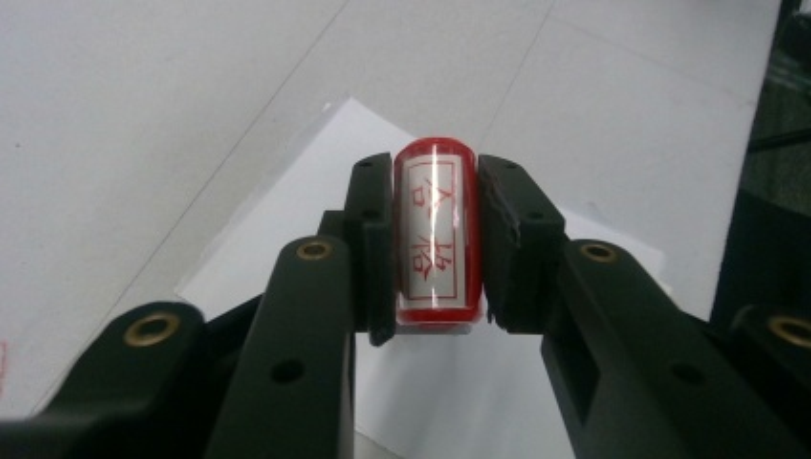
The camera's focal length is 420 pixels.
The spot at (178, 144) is 0.0 centimeters above the work surface.
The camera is 15.6 centimeters above the work surface.
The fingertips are 5.7 centimeters off the work surface.
